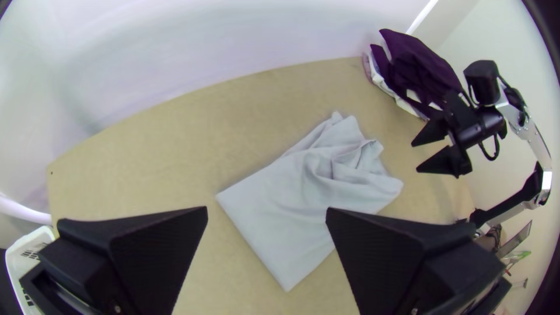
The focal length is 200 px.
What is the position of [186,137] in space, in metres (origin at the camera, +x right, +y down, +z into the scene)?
(-0.148, -0.044, 0.357)

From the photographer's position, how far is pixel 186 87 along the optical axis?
0.474 meters

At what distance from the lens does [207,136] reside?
0.366m

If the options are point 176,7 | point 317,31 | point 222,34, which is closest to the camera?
point 176,7

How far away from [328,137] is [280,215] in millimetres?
173

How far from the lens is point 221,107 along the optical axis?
39.3 centimetres

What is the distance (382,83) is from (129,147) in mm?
664

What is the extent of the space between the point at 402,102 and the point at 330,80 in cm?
26.1

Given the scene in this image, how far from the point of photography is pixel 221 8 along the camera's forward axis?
0.324m

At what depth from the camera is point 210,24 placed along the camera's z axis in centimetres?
34.8

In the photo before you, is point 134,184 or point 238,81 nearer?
point 134,184

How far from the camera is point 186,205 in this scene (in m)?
0.316

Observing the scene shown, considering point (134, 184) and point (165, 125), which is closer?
point (134, 184)

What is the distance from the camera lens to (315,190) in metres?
0.364

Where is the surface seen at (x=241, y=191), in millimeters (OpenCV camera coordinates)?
(-41, 51, 337)

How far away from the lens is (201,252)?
293mm

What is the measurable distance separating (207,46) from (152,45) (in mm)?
132

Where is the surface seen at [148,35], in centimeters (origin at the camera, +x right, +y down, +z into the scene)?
(-23.4, -25.0, 29.2)

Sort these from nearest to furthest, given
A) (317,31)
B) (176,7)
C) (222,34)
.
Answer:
(176,7), (222,34), (317,31)

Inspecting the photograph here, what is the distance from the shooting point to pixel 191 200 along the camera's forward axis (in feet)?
1.048

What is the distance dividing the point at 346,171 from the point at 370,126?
0.583 feet

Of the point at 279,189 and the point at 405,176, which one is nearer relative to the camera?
the point at 279,189

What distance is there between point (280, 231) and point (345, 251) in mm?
254
